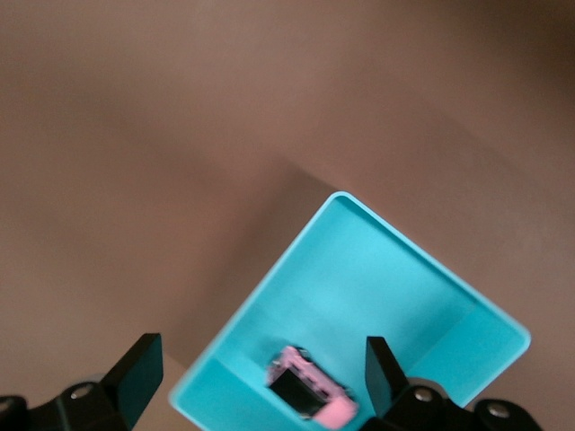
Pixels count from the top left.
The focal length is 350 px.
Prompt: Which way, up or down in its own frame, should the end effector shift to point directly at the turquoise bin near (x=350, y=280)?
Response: You'd move down.

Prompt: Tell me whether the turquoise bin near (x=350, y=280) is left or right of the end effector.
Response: I'd say right.

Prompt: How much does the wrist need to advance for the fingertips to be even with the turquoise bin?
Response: 281 millimeters or so.

